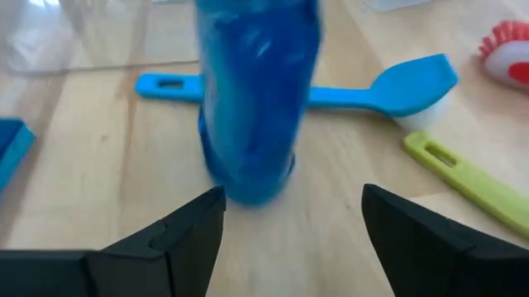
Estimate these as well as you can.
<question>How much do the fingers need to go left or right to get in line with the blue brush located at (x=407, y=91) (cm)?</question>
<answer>right 8.1 centimeters</answer>
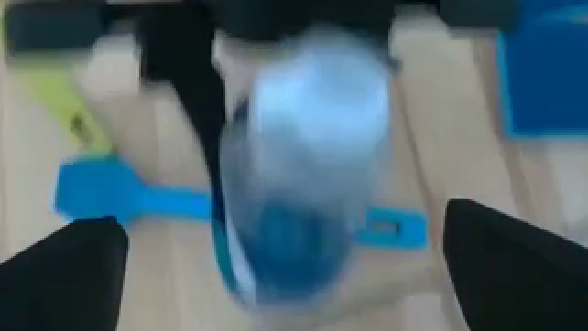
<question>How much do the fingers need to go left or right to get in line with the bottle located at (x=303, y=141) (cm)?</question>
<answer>right 1.2 centimeters</answer>
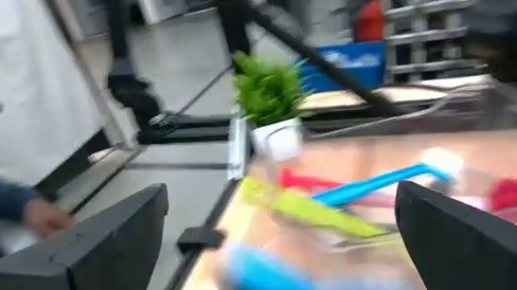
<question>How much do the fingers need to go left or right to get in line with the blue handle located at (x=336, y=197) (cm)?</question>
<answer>right 8.0 centimeters</answer>
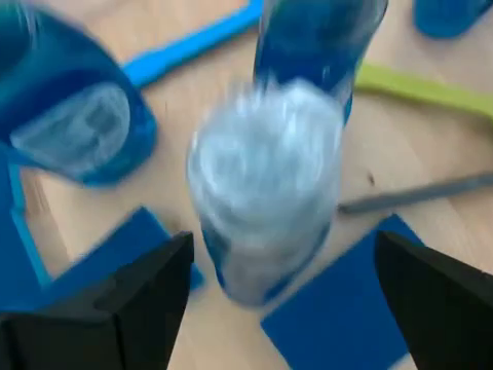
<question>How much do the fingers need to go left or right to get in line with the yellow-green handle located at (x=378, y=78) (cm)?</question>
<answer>right 8.3 centimeters</answer>
